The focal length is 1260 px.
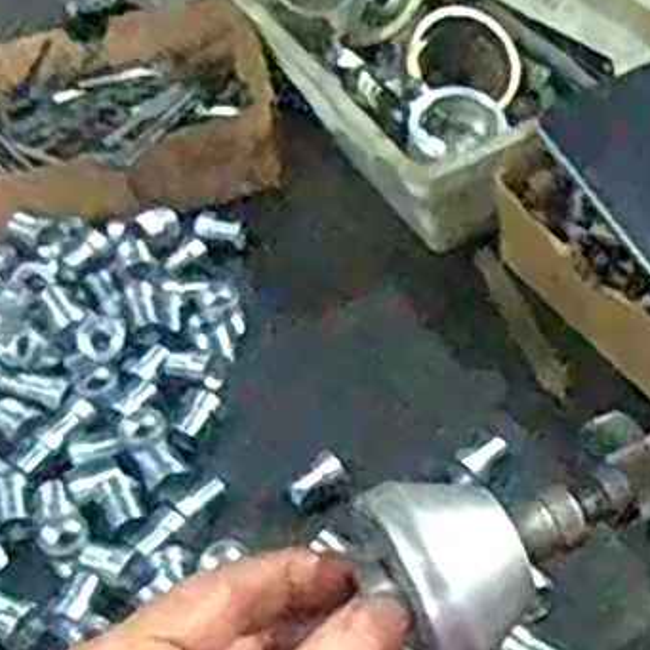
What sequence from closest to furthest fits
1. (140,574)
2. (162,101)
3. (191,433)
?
(140,574) → (191,433) → (162,101)

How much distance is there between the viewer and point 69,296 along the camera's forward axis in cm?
61.7

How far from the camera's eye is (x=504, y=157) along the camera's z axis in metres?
0.587

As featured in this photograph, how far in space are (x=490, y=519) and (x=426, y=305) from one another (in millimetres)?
311

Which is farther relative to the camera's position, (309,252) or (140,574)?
(309,252)

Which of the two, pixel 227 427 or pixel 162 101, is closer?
pixel 227 427

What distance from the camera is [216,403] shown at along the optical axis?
1.889 ft

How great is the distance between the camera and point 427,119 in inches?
25.49

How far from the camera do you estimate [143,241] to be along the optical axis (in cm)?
63.4

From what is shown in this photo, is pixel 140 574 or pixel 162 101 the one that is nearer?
pixel 140 574

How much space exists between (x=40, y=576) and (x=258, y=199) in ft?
0.818

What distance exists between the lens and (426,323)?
0.602 m

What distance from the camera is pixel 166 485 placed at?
21.28 inches

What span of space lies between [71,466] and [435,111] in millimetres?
254

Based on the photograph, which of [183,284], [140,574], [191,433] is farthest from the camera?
[183,284]

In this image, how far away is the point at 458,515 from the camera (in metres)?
0.305

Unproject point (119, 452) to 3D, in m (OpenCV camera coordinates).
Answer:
(-0.090, 0.056, 0.557)

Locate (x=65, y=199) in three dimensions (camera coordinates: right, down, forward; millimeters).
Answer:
(-132, -64, 666)

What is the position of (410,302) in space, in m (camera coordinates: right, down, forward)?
(0.042, -0.011, 0.615)

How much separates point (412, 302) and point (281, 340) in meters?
0.067

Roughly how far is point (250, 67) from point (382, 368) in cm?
23.1

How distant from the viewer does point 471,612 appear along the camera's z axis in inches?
11.52

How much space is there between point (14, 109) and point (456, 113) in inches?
9.59
